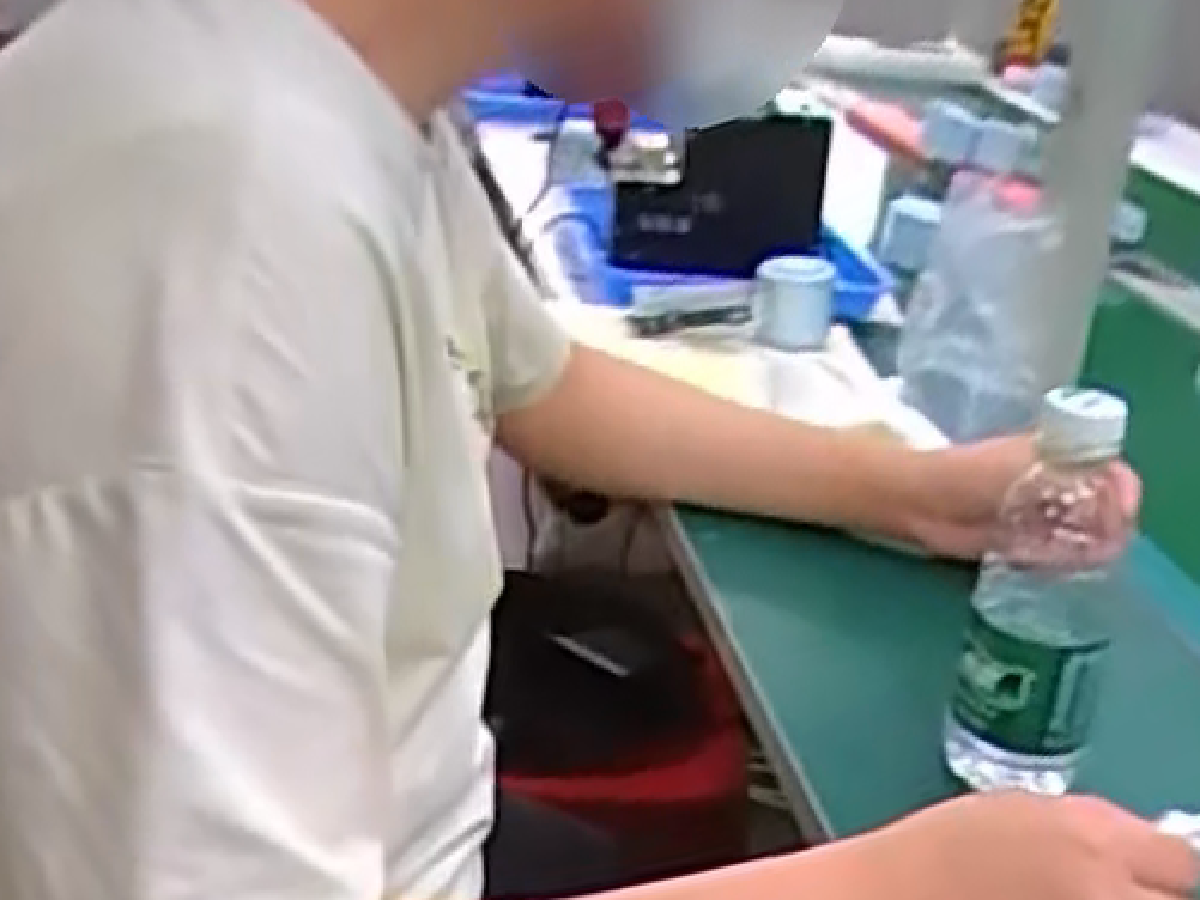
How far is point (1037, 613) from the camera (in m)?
0.676
